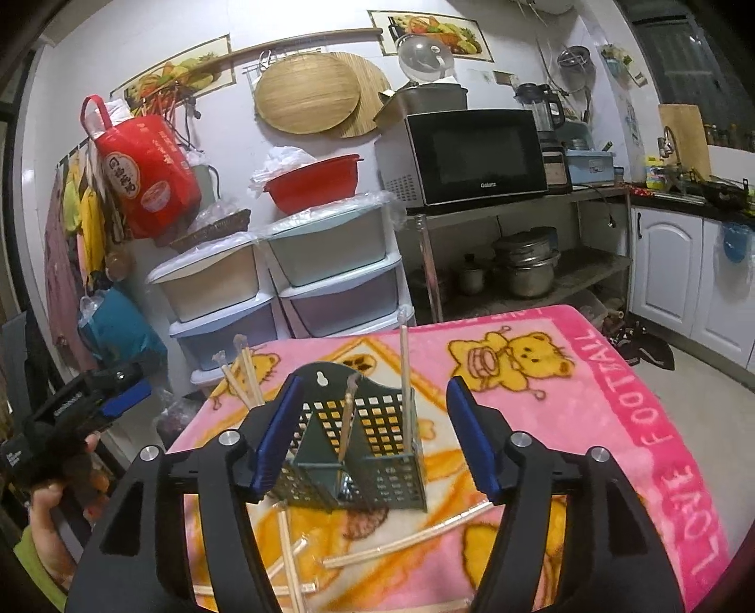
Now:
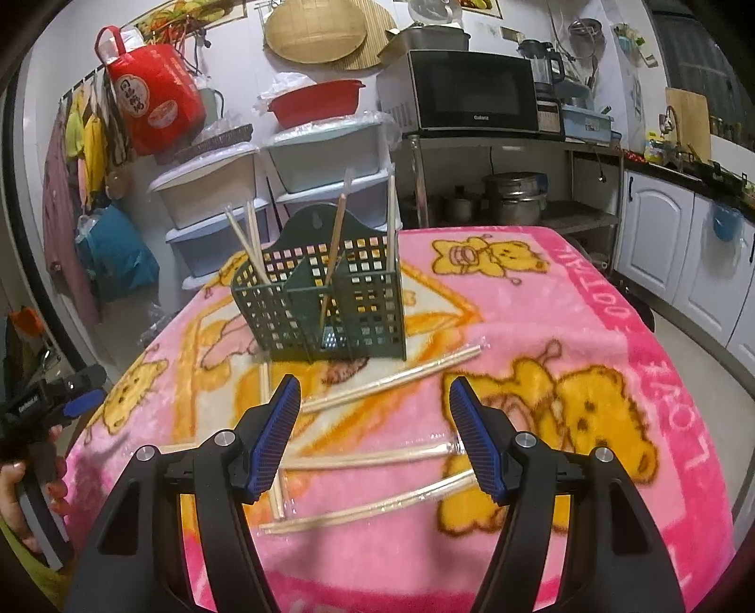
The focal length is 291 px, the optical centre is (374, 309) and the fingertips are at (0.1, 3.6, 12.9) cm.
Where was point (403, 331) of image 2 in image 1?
[422, 481]
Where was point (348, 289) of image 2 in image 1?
[363, 465]
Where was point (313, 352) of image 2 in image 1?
[331, 504]
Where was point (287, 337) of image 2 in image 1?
[304, 493]
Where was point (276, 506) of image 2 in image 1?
out of view
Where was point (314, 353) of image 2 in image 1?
[333, 505]
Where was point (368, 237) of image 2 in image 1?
[381, 395]
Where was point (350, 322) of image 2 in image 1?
[367, 484]
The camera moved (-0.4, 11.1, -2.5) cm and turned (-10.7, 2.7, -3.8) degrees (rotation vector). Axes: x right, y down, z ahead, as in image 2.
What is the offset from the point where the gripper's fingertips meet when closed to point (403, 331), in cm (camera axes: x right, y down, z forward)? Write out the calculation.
Match in image 1: (422, 481)
Lens distortion: too large to triangulate
Estimated depth ≈ 29.1 cm
Right of the camera = (x − centre x) × depth / focal length = (403 − 374) × 29.1 / 291 = 2.9 cm
Down from the camera = (y − centre y) × depth / focal length = (331 − 309) × 29.1 / 291 = 2.2 cm
From the fingertips = (right, down, depth) − fingertips = (2.9, 2.2, 29.1) − (0.1, 3.6, 12.9) = (2.8, -1.4, 16.2) cm
Between the fingers? no
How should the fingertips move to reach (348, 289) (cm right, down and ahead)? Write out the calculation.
Match in image 1: (363, 465)
Lens distortion: too large to triangulate
Estimated depth ≈ 26.9 cm
Right of the camera = (x − centre x) × depth / focal length = (348 − 374) × 26.9 / 291 = -2.4 cm
Down from the camera = (y − centre y) × depth / focal length = (289 − 309) × 26.9 / 291 = -1.8 cm
From the fingertips = (right, down, depth) − fingertips = (-2.4, -1.8, 26.9) − (0.1, 3.6, 12.9) = (-2.5, -5.4, 14.0) cm
Between the fingers? no
